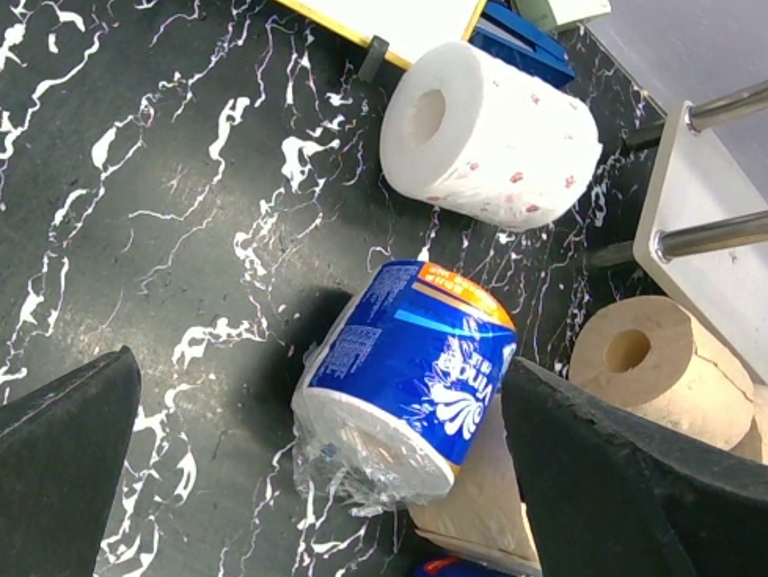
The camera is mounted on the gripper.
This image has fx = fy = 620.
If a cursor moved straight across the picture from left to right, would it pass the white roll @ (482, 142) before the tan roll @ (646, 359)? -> yes
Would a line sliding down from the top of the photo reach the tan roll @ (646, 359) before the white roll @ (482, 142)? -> no
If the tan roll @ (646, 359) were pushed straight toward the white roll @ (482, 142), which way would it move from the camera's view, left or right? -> left
